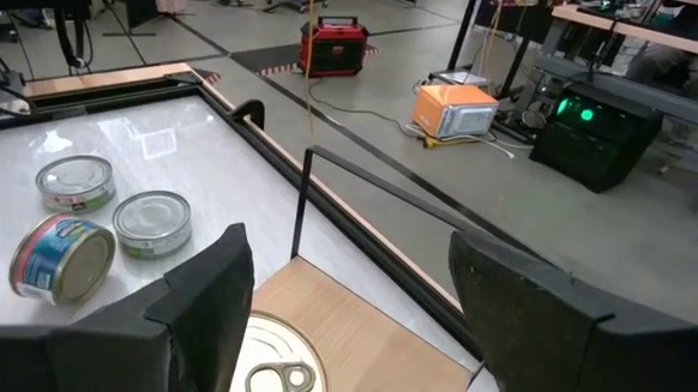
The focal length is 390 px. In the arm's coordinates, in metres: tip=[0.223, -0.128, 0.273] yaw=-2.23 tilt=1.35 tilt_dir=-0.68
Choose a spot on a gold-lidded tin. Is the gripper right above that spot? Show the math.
Gold-lidded tin: pixel (65, 252)
Spot straight below the gripper: below the image
Error right in the image ≈ -0.208 m
Error up in the image ≈ 0.158 m
Image right, in the arm's axes = (cos(yaw), sin(yaw)) = (cos(-2.23), sin(-2.23)) = (-0.612, -0.790)
Image up, in the arm's axes = (-sin(yaw), cos(yaw)) = (0.790, -0.612)
Move = error right × image right + error up × image up = -0.208 × (-0.612, -0.790) + 0.158 × (0.790, -0.612) = (0.252, 0.068) m
New position = tip + move = (0.223, -0.128) + (0.252, 0.068) = (0.475, -0.060) m
Distance to move = √(0.252² + 0.068²) = 0.261 m
Lined up (within 0.02 m)? 0.261 ≥ 0.02, so no
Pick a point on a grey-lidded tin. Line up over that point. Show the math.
Grey-lidded tin: pixel (152, 216)
Spot straight below the gripper: below the image
Error right in the image ≈ -0.180 m
Error up in the image ≈ 0.269 m
Image right, in the arm's axes = (cos(yaw), sin(yaw)) = (cos(-2.23), sin(-2.23)) = (-0.612, -0.790)
Image up, in the arm's axes = (-sin(yaw), cos(yaw)) = (0.790, -0.612)
Move = error right × image right + error up × image up = -0.180 × (-0.612, -0.790) + 0.269 × (0.790, -0.612) = (0.323, -0.022) m
New position = tip + move = (0.223, -0.128) + (0.323, -0.022) = (0.546, -0.150) m
Distance to move = √(0.323² + (-0.022)²) = 0.324 m
Lined up before moving (within 0.02 m)? 0.324 ≥ 0.02, so no
